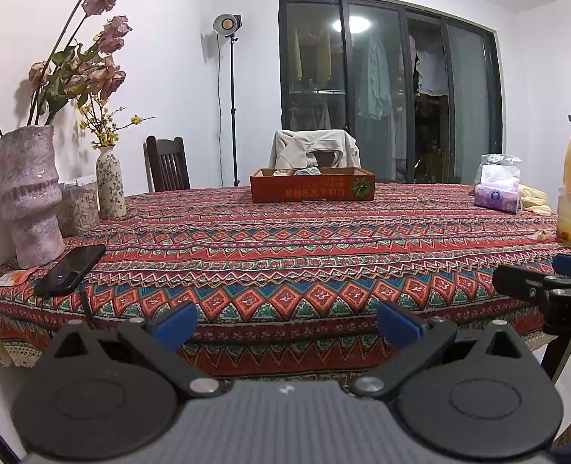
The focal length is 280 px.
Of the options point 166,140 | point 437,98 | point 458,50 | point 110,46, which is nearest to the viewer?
point 110,46

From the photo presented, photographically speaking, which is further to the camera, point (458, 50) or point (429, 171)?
point (429, 171)

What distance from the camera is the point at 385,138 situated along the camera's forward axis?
2.512 m

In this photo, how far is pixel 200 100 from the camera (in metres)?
1.685

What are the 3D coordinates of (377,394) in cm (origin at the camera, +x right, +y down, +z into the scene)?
(2.1, 3.7, 5.4)

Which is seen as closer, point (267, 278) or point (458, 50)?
point (267, 278)

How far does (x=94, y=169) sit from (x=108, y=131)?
16.2 cm

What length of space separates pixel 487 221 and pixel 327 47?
2312mm

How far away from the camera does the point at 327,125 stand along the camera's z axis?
238.7cm

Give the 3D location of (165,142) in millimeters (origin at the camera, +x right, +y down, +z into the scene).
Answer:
(-575, -428, 1223)

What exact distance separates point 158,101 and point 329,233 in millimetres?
1114

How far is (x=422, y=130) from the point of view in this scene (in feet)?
10.036

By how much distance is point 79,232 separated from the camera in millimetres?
512

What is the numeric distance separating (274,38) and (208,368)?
243.9 centimetres

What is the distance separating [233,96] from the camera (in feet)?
6.500

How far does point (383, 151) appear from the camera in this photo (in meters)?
2.546

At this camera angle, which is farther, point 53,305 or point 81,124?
point 81,124

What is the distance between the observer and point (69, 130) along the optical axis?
0.556 meters

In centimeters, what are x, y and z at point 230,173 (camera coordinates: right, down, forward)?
(-42.9, -45.7, 214.4)

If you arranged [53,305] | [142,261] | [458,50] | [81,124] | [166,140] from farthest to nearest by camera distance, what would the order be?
[458,50], [166,140], [81,124], [142,261], [53,305]

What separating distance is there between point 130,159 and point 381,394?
1124mm

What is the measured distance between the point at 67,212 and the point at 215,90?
5.680 feet

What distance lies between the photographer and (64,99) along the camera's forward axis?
33.7 cm
